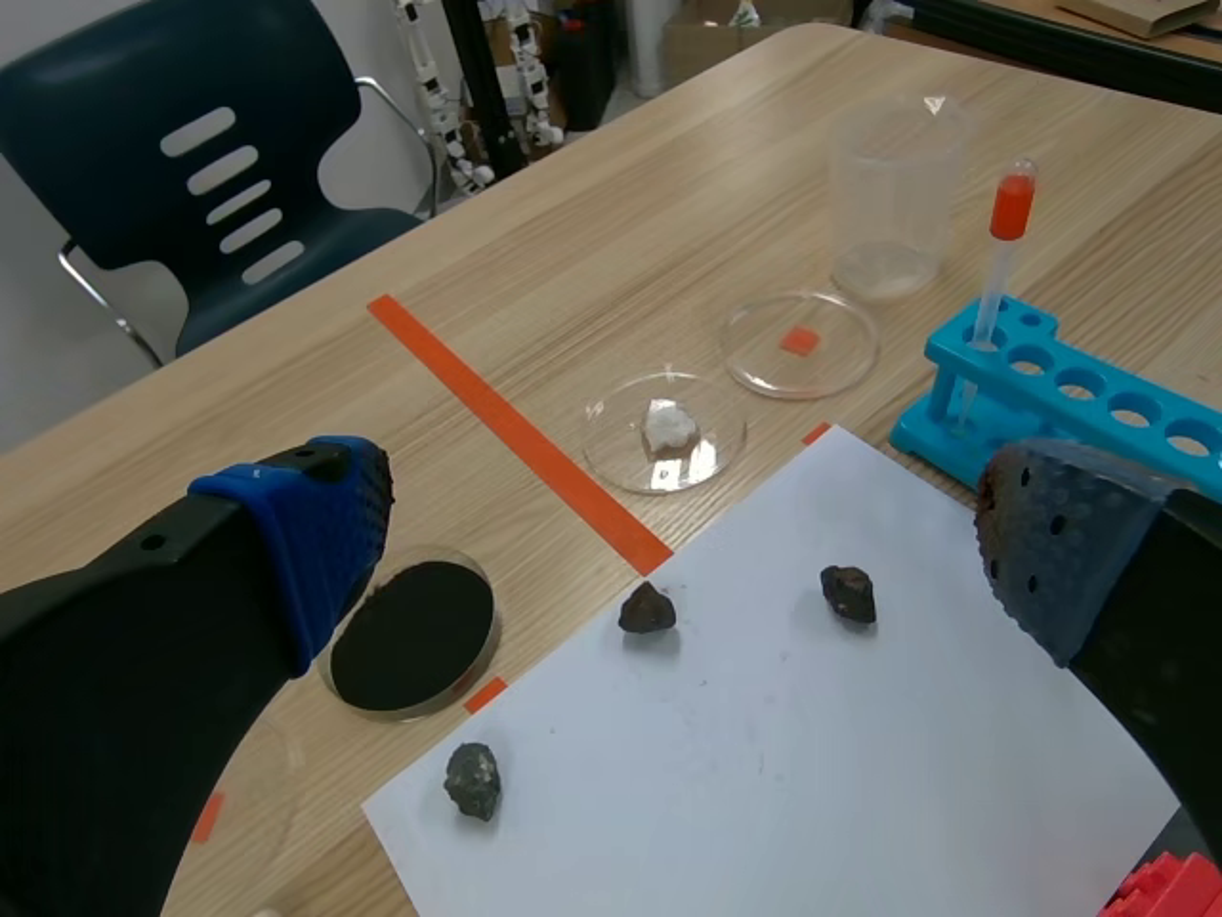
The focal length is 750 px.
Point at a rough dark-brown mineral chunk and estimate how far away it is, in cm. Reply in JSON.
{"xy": [646, 612], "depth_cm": 32.9}
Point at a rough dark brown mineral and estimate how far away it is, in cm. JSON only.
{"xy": [472, 778], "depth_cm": 29.4}
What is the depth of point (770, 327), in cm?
46.7
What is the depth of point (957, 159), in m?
0.413
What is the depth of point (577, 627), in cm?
35.2
